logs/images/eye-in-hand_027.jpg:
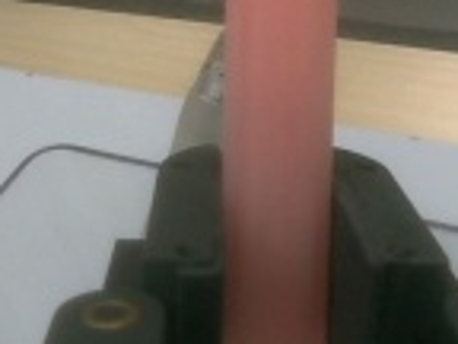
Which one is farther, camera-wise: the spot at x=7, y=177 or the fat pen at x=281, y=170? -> The spot at x=7, y=177.
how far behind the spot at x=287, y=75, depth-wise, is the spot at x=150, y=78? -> ~0.302 m.
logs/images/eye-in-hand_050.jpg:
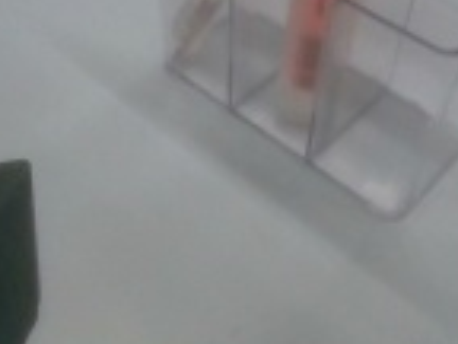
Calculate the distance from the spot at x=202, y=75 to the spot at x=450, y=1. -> ~0.105 m.
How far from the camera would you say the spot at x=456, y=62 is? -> ~0.198 m.
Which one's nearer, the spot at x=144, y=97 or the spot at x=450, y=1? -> The spot at x=450, y=1.
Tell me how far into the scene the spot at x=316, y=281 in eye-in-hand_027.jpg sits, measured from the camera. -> ~0.088 m.
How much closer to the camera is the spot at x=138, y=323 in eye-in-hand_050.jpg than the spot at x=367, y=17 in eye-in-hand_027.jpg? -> 1.428 m.
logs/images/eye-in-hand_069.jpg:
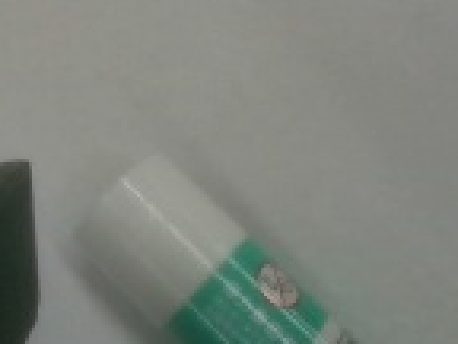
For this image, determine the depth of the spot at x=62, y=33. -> ~0.165 m.
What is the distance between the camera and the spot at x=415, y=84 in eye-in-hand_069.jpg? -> ~0.173 m.
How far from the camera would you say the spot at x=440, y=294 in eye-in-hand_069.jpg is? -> ~0.160 m.
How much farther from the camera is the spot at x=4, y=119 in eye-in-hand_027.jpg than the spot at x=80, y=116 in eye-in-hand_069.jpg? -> 0.174 m.
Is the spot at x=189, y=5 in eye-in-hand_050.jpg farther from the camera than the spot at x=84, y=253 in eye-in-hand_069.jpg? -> Yes.
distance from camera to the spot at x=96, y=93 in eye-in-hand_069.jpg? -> ~0.162 m.
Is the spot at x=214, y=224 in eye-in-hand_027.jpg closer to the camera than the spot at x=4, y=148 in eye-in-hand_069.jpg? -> Yes.
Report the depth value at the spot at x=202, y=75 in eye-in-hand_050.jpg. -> ~0.295 m.
